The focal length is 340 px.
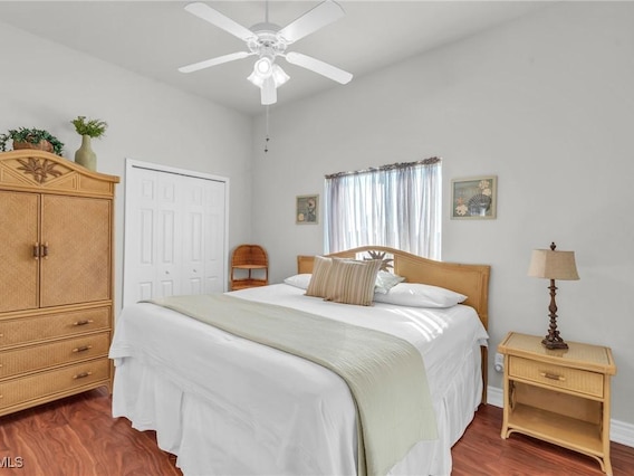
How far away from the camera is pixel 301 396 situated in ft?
4.00

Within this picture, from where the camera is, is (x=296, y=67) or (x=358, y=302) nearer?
(x=358, y=302)

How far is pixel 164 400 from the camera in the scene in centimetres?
194

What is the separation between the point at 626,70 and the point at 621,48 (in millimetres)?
154

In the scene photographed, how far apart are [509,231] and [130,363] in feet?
9.51

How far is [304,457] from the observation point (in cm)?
119

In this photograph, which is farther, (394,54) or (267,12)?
(394,54)

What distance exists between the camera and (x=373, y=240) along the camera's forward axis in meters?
3.38

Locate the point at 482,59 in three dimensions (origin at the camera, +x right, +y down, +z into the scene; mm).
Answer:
(1310, -1411, 2724)

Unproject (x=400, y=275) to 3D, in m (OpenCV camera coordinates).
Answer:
(0.76, 0.34, 3.11)

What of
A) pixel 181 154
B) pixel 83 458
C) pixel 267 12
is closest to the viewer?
pixel 83 458

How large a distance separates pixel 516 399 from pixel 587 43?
8.17ft

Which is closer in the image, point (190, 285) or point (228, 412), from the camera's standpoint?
point (228, 412)

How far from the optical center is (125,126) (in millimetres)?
3278

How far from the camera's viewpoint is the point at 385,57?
3081 millimetres

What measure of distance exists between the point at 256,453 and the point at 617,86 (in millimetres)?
2982

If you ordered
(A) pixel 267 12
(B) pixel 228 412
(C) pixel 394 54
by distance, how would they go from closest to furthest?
(B) pixel 228 412
(A) pixel 267 12
(C) pixel 394 54

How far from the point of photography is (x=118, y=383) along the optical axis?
7.39 feet

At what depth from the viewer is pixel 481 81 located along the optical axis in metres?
2.73

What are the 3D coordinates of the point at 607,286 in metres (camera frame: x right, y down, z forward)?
(1.88, 0.32, 2.26)

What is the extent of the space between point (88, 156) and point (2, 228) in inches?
33.7

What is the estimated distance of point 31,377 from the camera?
230 centimetres

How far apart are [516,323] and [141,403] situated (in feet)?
8.82
